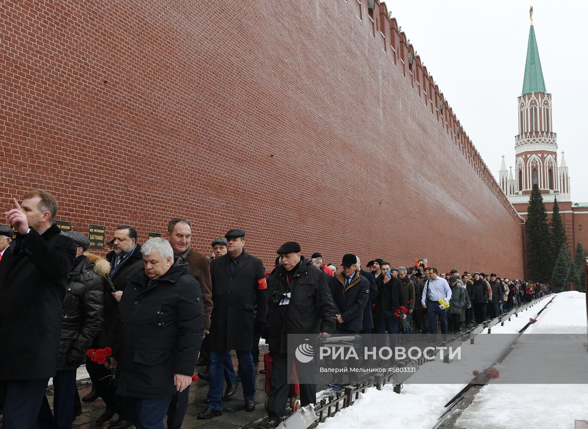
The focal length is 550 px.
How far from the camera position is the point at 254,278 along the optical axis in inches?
228

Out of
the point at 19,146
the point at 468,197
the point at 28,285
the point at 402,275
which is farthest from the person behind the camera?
the point at 468,197

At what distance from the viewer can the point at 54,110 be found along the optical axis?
7402 mm

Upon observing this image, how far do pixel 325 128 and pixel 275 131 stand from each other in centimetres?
332

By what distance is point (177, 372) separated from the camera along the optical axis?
11.3 feet

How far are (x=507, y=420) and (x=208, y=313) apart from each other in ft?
10.1

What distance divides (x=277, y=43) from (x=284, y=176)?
3.36 metres

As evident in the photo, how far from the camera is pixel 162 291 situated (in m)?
3.59

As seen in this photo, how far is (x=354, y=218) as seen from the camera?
18.4 metres

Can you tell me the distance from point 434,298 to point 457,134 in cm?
2886

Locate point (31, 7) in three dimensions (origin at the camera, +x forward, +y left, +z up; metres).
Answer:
(7.15, 3.43, 2.71)

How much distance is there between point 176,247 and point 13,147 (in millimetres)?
3101

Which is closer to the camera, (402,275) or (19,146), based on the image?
(19,146)

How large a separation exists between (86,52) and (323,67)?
951cm

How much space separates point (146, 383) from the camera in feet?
11.2

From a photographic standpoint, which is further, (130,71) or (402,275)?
(402,275)

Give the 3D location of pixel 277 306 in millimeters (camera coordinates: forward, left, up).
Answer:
(5219, 156, -883)

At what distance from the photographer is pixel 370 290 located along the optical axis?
7613 mm

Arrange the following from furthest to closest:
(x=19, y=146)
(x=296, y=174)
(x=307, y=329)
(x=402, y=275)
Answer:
(x=296, y=174), (x=402, y=275), (x=19, y=146), (x=307, y=329)

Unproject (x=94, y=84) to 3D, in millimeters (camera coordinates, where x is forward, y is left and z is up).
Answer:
(8125, 2968, 1937)

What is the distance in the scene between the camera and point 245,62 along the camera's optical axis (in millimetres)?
12227

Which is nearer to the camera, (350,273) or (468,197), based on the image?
(350,273)

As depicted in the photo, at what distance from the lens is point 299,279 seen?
523 cm
